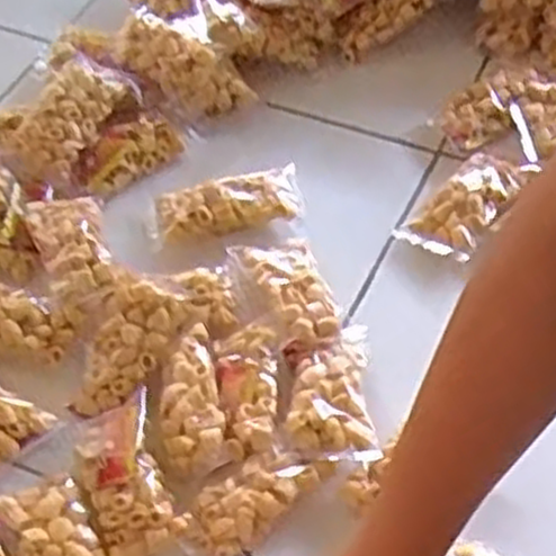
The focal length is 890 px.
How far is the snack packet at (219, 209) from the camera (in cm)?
71.8
